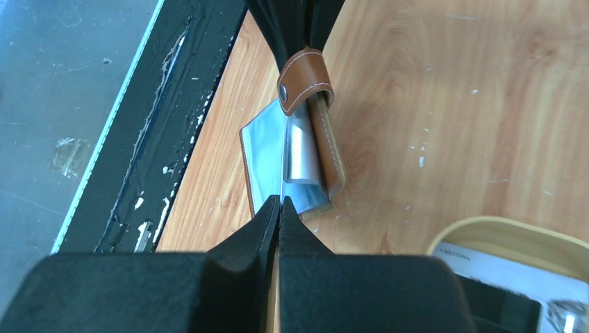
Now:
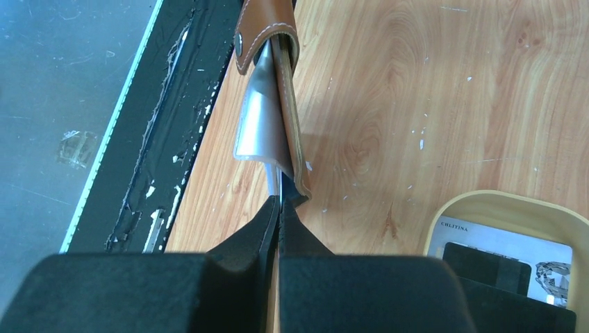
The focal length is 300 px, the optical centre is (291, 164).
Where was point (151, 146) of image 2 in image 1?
[142, 156]
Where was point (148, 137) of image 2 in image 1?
[139, 146]
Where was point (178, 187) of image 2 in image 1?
[166, 199]
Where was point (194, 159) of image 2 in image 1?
[184, 170]
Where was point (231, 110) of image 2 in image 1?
[223, 121]
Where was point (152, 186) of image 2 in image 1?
[141, 197]
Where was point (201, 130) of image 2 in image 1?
[192, 141]
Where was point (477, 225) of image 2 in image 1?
[481, 254]
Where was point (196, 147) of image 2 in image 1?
[187, 158]
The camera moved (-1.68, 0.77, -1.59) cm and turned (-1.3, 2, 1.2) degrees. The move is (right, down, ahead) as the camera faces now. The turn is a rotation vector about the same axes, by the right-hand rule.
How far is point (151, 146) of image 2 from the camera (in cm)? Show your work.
Match in image 1: (142, 156)
Lens distortion: small
With the camera's turn undone = (142, 156) rotated by (1.3, -2, -1.2) degrees = (128, 152)
Parallax in x = 128 − 151 = -23 px
Pixels from centre = 128 − 291 = -163 px
Depth = (focal length × move right − pixels from centre × move ahead) / parallax = (300 × (-1.68) − (-163) × (-1.59)) / (-23) = (-504 − 259.17) / (-23) = -763.17 / (-23) = 33.2 cm
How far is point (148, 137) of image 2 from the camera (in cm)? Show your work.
Match in image 1: (139, 146)
Lens distortion: small
With the camera's turn undone = (139, 146) rotated by (1.3, -2, -1.2) degrees = (125, 142)
Parallax in x = 125 − 148 = -23 px
Pixels from centre = 125 − 291 = -166 px
Depth = (focal length × move right − pixels from centre × move ahead) / parallax = (300 × (-1.68) − (-166) × (-1.59)) / (-23) = (-504 − 263.94) / (-23) = -767.94 / (-23) = 33.4 cm
